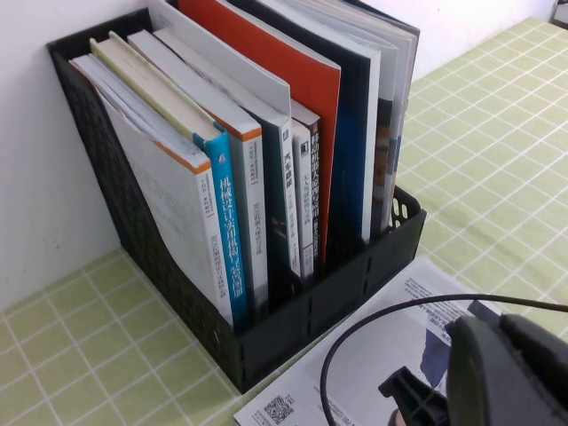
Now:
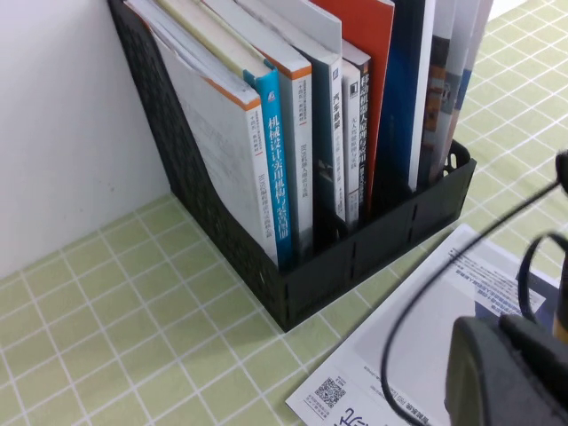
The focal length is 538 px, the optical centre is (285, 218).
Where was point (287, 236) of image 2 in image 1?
[242, 294]
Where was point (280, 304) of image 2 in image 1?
[236, 366]
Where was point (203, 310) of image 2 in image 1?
[155, 373]
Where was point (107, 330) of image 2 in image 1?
[52, 400]
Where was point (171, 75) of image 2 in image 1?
[119, 135]
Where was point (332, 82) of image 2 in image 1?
[283, 142]
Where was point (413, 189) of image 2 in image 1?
[366, 241]
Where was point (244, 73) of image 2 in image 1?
[194, 136]
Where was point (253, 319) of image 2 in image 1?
[208, 381]
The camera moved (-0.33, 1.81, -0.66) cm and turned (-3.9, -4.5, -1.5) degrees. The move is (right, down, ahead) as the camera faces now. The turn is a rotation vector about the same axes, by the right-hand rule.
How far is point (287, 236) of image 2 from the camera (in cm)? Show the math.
Same point in image 1: (242, 294)
Lens distortion: small
Corrected for the turn = (242, 294) rotated by (3.9, 4.5, 1.5) degrees = (283, 256)
Disparity in y = 256 - 236 = 20 px
Pixels from centre = 256 - 218 = 38 px
Depth = (focal length * move down - pixels from centre * move ahead) / disparity = (538 * 1.81 - 38 * (-0.66)) / 20 = (973.78 - (-25.08)) / 20 = 998.86 / 20 = 49.9 cm
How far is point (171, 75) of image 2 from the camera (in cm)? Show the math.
Same point in image 1: (119, 135)
Lens distortion: small
Corrected for the turn = (119, 135) rotated by (3.9, 4.5, 1.5) degrees = (165, 95)
Disparity in y = 95 - 75 = 20 px
Pixels from centre = 95 - 218 = -123 px
Depth = (focal length * move down - pixels from centre * move ahead) / disparity = (538 * 1.81 - (-123) * (-0.66)) / 20 = (973.78 - 81.18) / 20 = 892.6 / 20 = 44.6 cm
